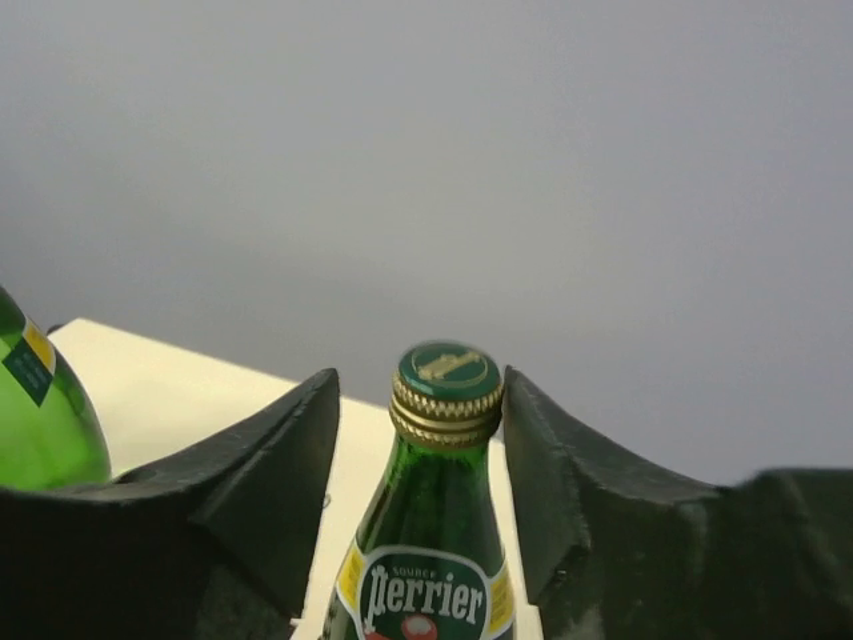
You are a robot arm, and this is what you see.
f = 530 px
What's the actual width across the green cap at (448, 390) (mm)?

Probably around 26 mm.

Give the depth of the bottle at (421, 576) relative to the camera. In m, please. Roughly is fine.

It's 0.14 m away.

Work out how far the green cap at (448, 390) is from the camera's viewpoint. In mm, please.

The green cap at (448, 390) sits about 123 mm away.

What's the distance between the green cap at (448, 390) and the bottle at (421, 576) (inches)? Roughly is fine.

Looks like 2 in.

